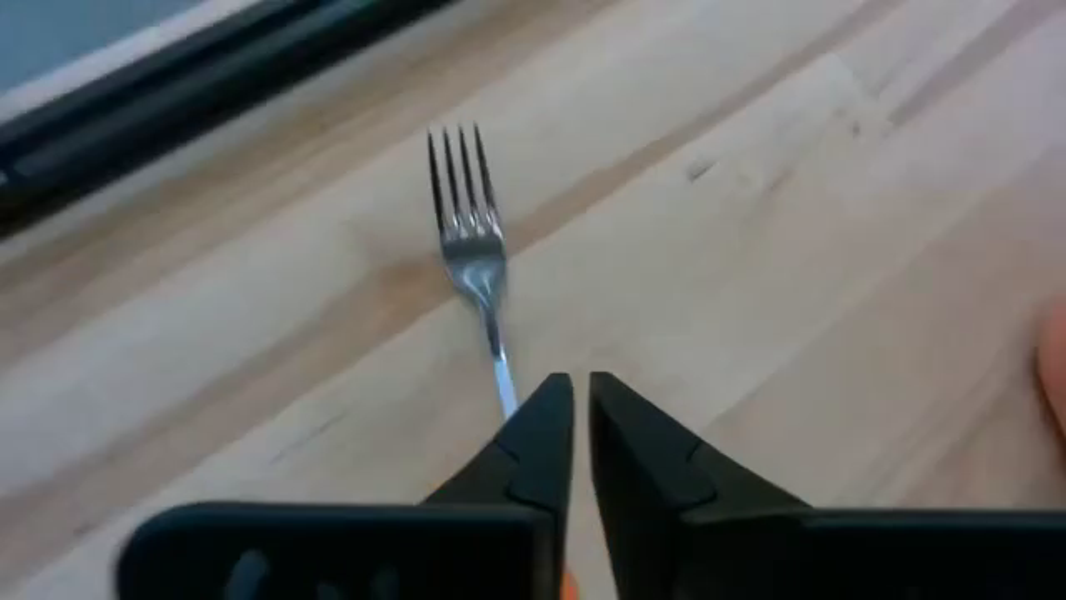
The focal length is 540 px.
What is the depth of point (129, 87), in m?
0.17
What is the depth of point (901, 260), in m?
0.21
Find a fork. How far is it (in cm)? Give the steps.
Location: (468, 215)
Edges: (451, 278), (505, 269)
Apparent span = √((505 − 451)² + (278 − 269)²) = 55 px
Actual span ≈ 1.9 cm
Depth = focal length × actual span / apparent span = 540 × 1.9 / 55 = 18.7 cm
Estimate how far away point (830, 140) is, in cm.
21.5
